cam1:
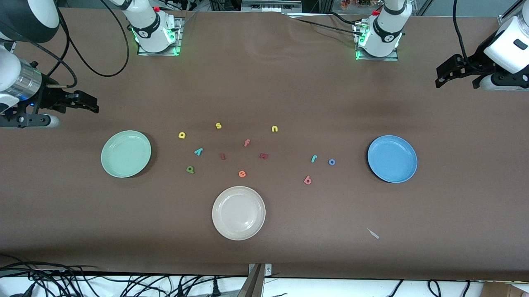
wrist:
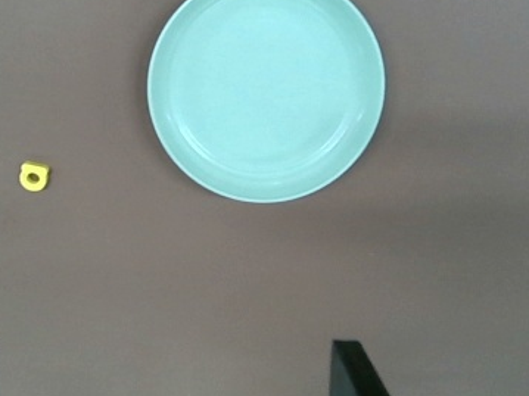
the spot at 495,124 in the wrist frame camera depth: 20.7 inches
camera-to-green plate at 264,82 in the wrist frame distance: 19.4 inches
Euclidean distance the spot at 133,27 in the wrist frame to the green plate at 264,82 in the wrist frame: 4.9 inches
